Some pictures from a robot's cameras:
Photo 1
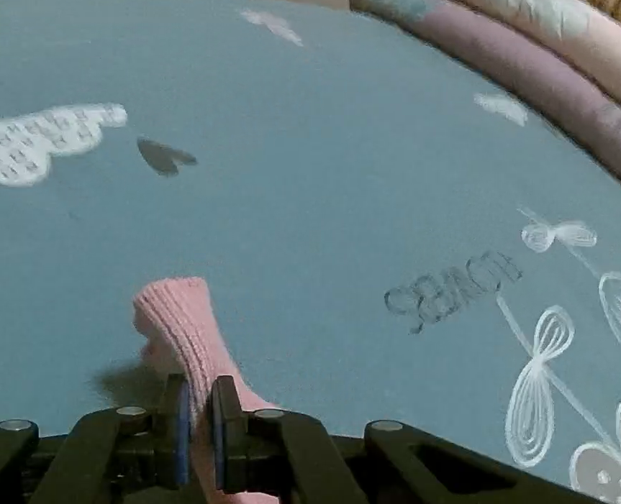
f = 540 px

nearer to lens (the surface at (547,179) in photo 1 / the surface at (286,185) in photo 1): the surface at (286,185) in photo 1
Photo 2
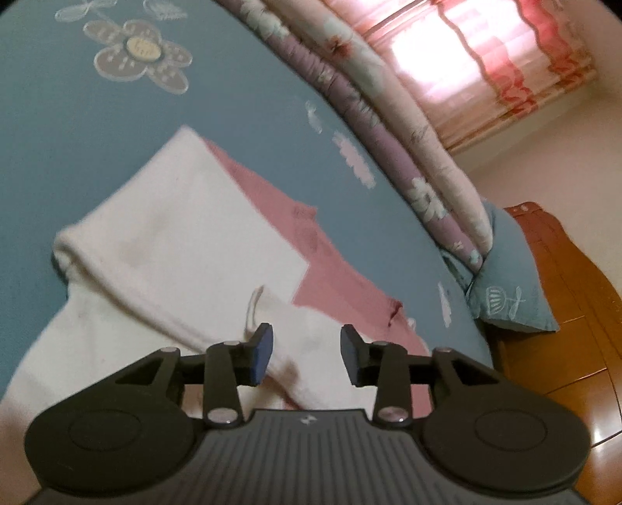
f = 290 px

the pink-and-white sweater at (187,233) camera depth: 0.177m
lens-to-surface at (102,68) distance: 0.181m
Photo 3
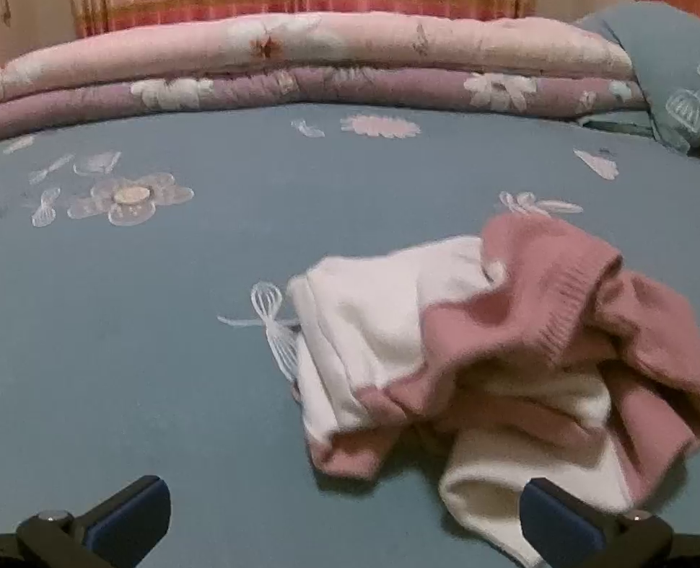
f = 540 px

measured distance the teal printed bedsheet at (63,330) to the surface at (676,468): 0.530m
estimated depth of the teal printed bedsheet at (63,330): 0.440m
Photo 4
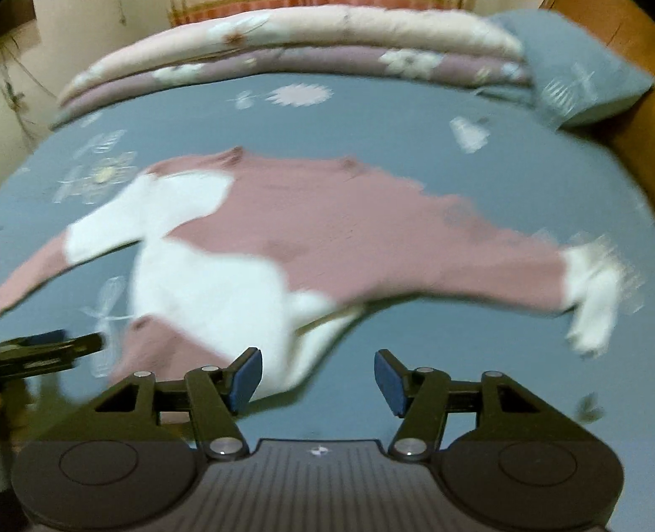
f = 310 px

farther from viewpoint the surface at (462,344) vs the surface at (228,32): the surface at (228,32)
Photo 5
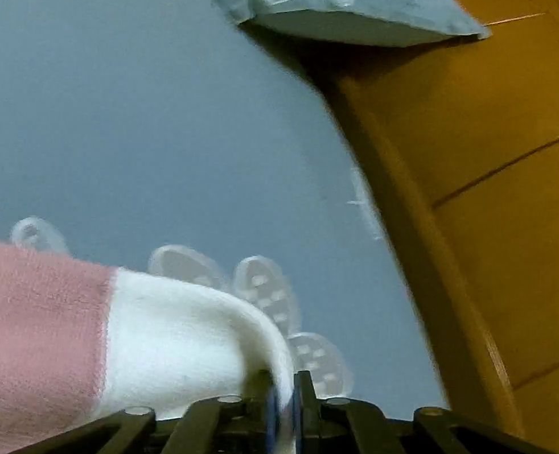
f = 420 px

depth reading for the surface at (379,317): 0.405m
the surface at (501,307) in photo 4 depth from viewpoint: 0.334m
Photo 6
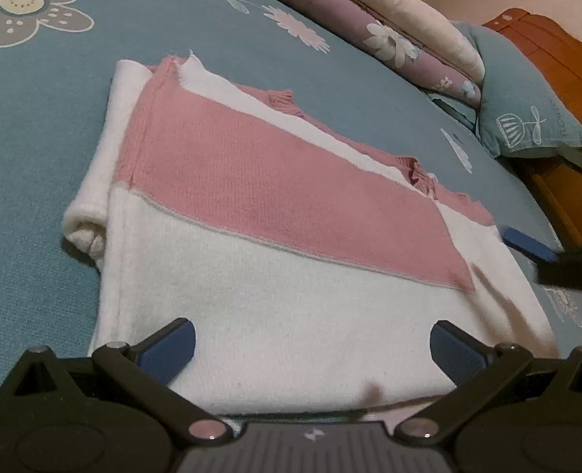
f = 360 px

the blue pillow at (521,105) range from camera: 0.858m
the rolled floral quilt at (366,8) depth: 0.743m
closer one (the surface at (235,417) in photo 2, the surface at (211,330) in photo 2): the surface at (235,417) in photo 2
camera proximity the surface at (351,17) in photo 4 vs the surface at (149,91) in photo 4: the surface at (351,17) in photo 4
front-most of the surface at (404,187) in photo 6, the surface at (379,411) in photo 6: the surface at (379,411) in photo 6
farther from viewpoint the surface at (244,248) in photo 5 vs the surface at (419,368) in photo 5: the surface at (419,368) in photo 5
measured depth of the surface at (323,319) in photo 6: 0.195m
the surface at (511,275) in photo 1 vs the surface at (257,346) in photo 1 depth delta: 0.129m
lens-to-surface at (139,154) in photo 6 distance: 0.167m
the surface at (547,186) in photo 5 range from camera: 0.476m
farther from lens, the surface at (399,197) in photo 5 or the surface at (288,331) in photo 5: the surface at (399,197) in photo 5
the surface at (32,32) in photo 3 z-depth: 2.222m
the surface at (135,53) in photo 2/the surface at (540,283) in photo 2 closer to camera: the surface at (135,53) in photo 2
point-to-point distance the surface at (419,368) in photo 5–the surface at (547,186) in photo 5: 0.295m
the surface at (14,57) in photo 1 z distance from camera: 0.377m
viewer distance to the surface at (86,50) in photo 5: 0.258m
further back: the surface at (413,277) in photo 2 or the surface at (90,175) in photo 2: the surface at (413,277) in photo 2
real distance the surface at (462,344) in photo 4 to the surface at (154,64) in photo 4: 1.153m
